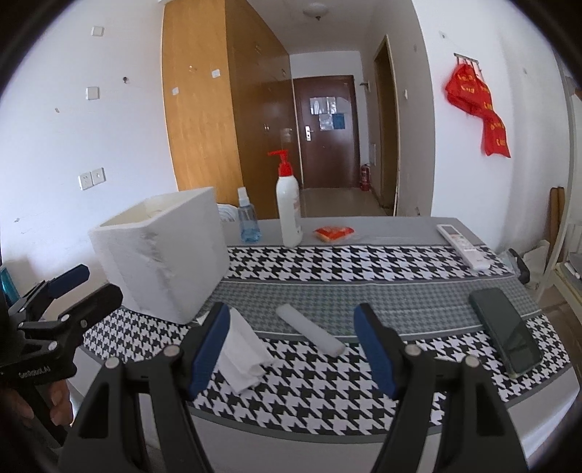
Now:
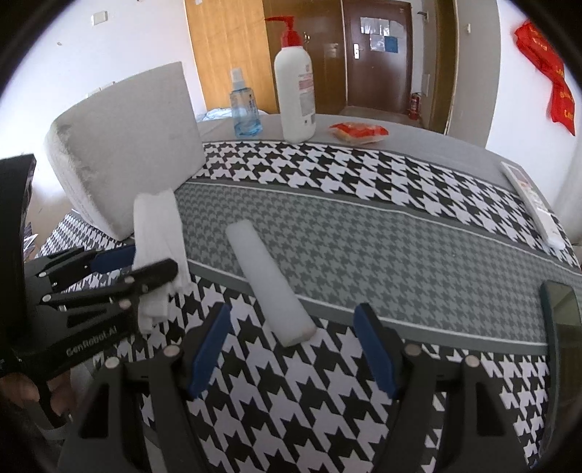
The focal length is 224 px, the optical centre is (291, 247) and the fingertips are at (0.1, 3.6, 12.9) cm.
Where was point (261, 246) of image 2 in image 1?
[301, 316]
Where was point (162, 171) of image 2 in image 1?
[209, 272]
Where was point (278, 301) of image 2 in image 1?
[323, 338]
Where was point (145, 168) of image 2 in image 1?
[199, 271]
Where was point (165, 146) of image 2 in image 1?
[210, 253]
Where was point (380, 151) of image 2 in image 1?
[350, 245]
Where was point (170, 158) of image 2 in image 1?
[212, 263]
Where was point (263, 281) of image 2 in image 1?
[310, 332]
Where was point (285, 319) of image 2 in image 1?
[329, 345]
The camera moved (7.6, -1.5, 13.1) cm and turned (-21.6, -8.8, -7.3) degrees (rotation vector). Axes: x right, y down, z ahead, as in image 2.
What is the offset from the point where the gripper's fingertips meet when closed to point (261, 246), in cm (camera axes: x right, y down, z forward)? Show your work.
Same point in image 1: (301, 316)
Lens distortion: small
Without the rotation = (301, 316) rotated by (21.6, 8.8, 7.3) degrees = (332, 233)
Disparity in x = 332 - 261 = 71 px
Pixels from centre = 332 - 291 = 41 px
Depth = (focal length · move right - pixels from centre · move ahead) / disparity = (224 · 7.6 - 41 · 13.1) / 71 = (1702.4 - 537.1) / 71 = 1165.3 / 71 = 16.4 cm
Right of the camera = (x - centre x) · depth / focal length = (261 - 291) · 16.4 / 224 = -2.2 cm
Down from the camera = (y - centre y) · depth / focal length = (246 - 247) · 16.4 / 224 = -0.1 cm
From the fingertips = (right, down, depth) - fingertips = (-2.2, -0.1, 16.4) - (0.1, 3.6, 12.9) = (-2.3, -3.7, 3.5) cm
If I closed now, would that point be between the fingertips? no
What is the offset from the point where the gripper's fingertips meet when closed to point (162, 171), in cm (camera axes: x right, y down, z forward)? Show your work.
Same point in image 1: (209, 272)
Lens distortion: too large to triangulate
Depth ≈ 22.2 cm
Right of the camera ≈ -15.3 cm
Down from the camera ≈ -9.0 cm
From the fingertips = (right, down, depth) - fingertips = (-15.3, -9.0, 22.2) - (0.1, 3.6, 12.9) = (-15.4, -12.6, 9.3) cm
If I closed now, would that point be between the fingertips? no
